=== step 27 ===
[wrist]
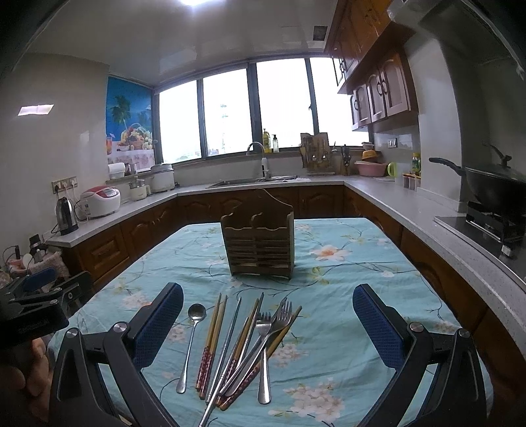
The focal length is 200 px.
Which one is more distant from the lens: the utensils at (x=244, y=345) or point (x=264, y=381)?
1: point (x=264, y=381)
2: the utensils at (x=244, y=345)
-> 2
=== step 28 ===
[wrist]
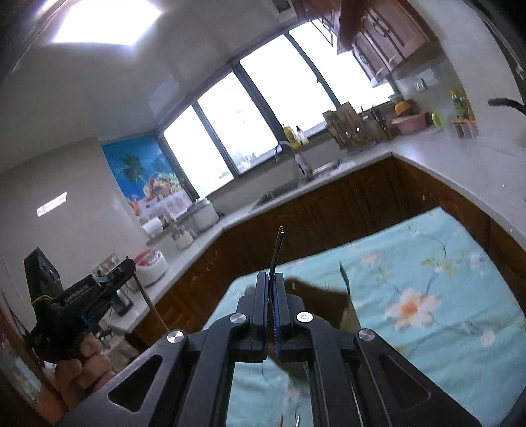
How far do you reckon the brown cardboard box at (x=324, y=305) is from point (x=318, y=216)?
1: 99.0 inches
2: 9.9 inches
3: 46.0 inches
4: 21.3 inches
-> 3
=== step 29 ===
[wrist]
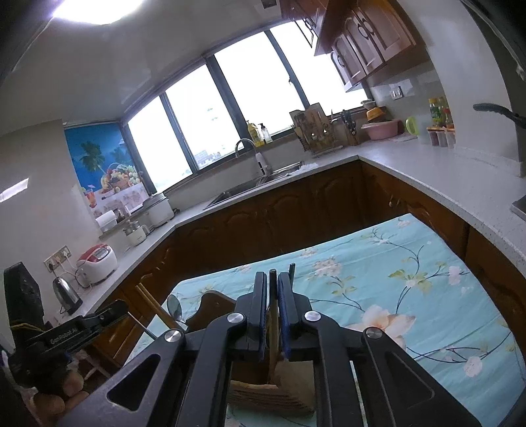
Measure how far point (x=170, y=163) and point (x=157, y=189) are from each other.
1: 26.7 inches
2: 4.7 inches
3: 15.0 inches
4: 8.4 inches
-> 3
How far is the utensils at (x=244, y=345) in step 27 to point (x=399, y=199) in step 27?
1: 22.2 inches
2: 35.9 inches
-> 2
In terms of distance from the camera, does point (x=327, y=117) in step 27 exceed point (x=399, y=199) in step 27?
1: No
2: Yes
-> 2
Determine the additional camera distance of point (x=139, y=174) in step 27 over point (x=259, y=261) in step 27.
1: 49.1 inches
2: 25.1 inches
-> 1
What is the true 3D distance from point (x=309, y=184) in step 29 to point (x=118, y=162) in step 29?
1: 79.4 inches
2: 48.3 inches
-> 1
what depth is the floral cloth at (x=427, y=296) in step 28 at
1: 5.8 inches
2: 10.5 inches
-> 2
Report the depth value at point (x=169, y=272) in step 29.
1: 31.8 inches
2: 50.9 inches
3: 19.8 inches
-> 2
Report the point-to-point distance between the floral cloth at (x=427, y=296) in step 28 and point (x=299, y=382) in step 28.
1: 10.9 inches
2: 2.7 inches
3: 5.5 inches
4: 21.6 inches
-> 1
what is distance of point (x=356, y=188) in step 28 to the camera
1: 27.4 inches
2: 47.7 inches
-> 2
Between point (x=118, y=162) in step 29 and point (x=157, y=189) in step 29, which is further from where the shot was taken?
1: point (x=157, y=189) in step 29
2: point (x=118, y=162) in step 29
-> 1
